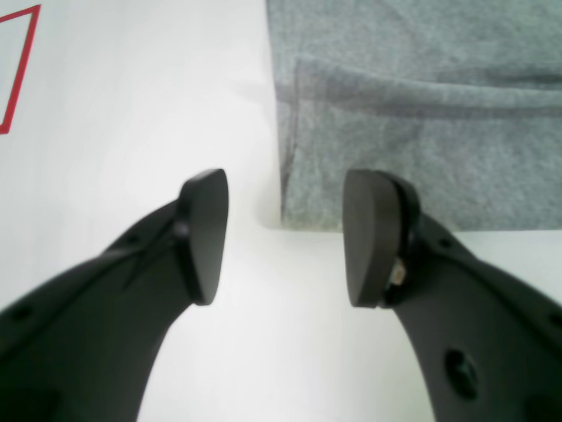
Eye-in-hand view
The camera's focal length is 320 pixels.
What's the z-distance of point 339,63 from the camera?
255 millimetres
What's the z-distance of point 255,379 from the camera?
188 millimetres
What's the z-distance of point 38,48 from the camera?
348 millimetres
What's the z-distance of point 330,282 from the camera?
197 millimetres
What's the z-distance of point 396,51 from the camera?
249 millimetres
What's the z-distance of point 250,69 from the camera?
272 millimetres
